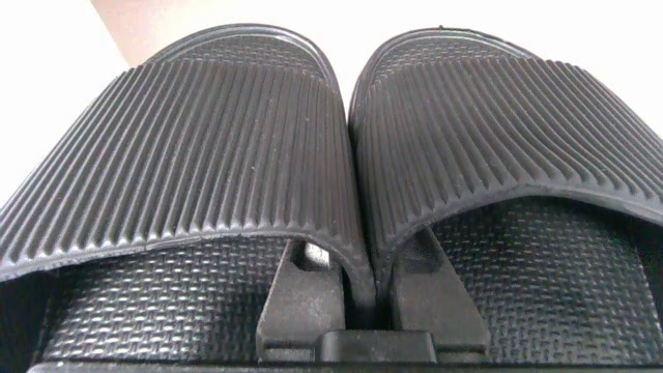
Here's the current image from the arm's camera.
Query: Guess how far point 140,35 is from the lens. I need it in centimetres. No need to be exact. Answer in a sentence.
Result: The distance between the lens and point 140,35 is 32 centimetres.
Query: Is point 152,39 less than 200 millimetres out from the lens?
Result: no
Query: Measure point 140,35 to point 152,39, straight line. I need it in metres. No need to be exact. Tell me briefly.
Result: Straight-line distance, point 140,35 to point 152,39: 0.01 metres.
